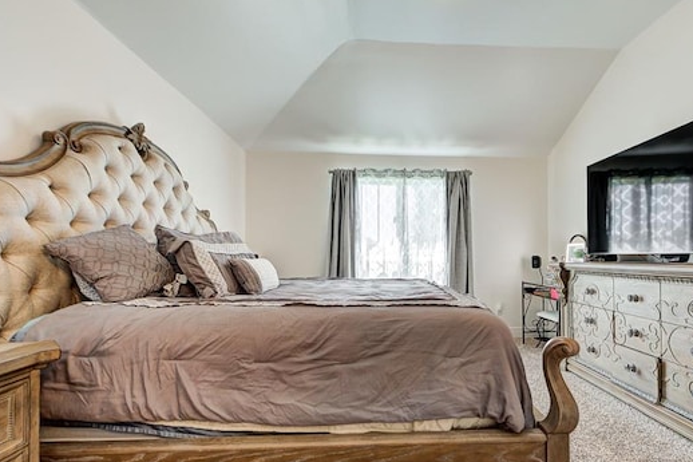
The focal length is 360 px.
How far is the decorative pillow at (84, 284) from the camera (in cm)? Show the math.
Opposite edges: (72, 271), (101, 300)
Real size ≈ 16.1 cm
Size in pixels = √((101 − 72)² + (300 − 271)²) = 41 px
Distance = focal length × real size / size in pixels = 360 × 16.1 / 41 = 141.4 cm
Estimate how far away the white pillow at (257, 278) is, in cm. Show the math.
Opposite edges: (234, 276), (278, 276)
Real size ≈ 22.6 cm
Size in pixels = 278 − 234 = 44 px
Distance = focal length × real size / size in pixels = 360 × 22.6 / 44 = 184.9 cm
